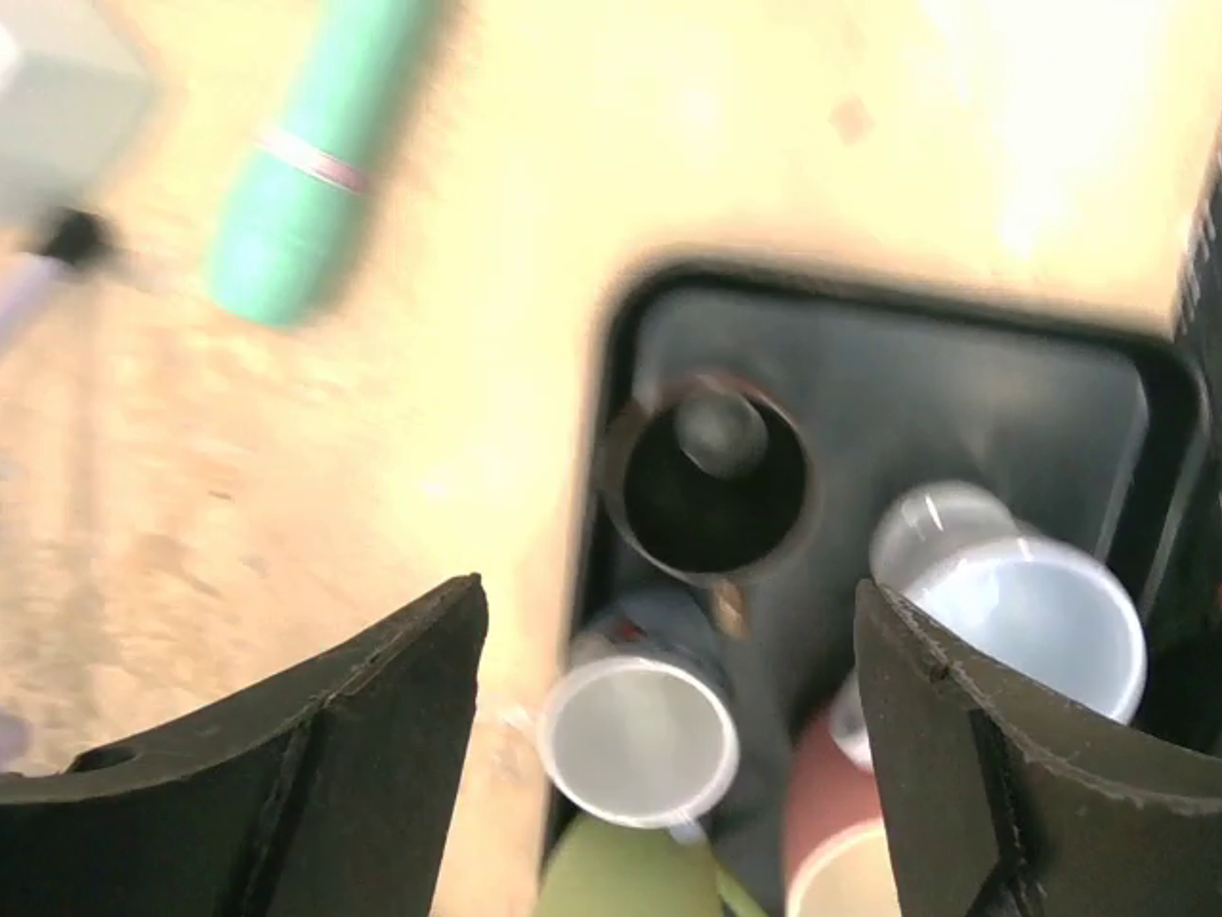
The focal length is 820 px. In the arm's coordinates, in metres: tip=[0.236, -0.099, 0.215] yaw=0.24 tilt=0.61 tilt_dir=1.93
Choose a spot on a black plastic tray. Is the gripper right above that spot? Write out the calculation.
Black plastic tray: pixel (1037, 402)
Spot straight below the gripper: (725, 416)
Error right in the image: about 0.129 m
Error up in the image: about 0.005 m
Image right, in the arm's axes = (cos(yaw), sin(yaw)) = (cos(0.24), sin(0.24)) = (0.971, 0.238)
Image up, in the arm's axes = (-sin(yaw), cos(yaw)) = (-0.238, 0.971)
Move = error right * image right + error up * image up = 0.129 * (0.971, 0.238) + 0.005 * (-0.238, 0.971) = (0.124, 0.036) m
New position = tip + move = (0.236, -0.099) + (0.124, 0.036) = (0.360, -0.063) m
Length of the move = sqrt(0.124^2 + 0.036^2) = 0.129 m
Lined up (within 0.02 m)? 0.129 >= 0.02, so no
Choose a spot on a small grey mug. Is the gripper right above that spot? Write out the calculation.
Small grey mug: pixel (640, 736)
Spot straight below the gripper: (725, 416)
Error right in the image: about -0.026 m
Error up in the image: about -0.112 m
Image right, in the arm's axes = (cos(yaw), sin(yaw)) = (cos(0.24), sin(0.24)) = (0.971, 0.238)
Image up, in the arm's axes = (-sin(yaw), cos(yaw)) = (-0.238, 0.971)
Move = error right * image right + error up * image up = -0.026 * (0.971, 0.238) + (-0.112) * (-0.238, 0.971) = (0.001, -0.115) m
New position = tip + move = (0.236, -0.099) + (0.001, -0.115) = (0.237, -0.214) m
Length of the move = sqrt(0.001^2 + (-0.115)^2) = 0.115 m
Lined up (within 0.02 m)? 0.115 >= 0.02, so no
